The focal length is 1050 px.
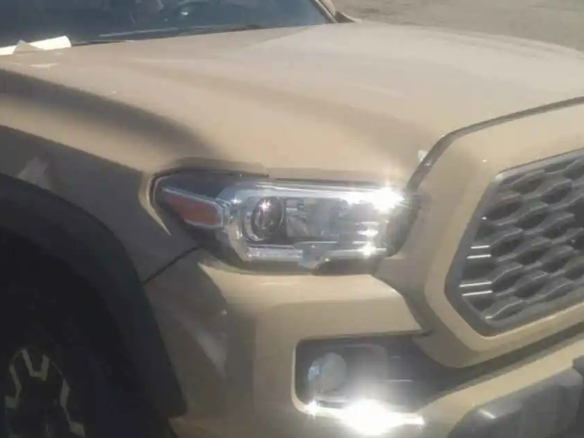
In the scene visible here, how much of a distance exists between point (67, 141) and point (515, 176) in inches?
42.9

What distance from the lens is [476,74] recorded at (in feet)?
9.70

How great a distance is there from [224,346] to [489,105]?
93 cm

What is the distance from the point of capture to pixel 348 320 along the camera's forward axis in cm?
233

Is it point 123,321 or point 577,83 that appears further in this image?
point 577,83

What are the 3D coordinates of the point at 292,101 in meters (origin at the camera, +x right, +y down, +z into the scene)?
(0.00, -0.29, 2.63)

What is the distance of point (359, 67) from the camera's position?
3.00m

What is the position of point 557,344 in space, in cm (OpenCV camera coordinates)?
(66, 32, 278)

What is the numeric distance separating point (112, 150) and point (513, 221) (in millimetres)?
962

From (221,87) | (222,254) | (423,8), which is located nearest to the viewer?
(222,254)

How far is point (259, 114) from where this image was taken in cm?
254

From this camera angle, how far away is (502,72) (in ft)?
9.87

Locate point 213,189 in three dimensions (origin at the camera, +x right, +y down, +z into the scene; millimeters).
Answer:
(-177, -67, 2366)

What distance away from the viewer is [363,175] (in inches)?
94.6

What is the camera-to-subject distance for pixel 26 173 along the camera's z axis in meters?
2.70

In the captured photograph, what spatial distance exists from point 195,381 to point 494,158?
85 centimetres

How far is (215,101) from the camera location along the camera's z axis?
2.62 meters

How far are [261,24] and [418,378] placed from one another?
1.80 metres

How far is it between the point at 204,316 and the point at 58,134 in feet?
2.32

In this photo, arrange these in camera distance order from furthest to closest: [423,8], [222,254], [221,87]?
[423,8]
[221,87]
[222,254]

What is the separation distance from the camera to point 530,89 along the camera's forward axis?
2835 mm

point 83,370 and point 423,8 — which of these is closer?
point 83,370
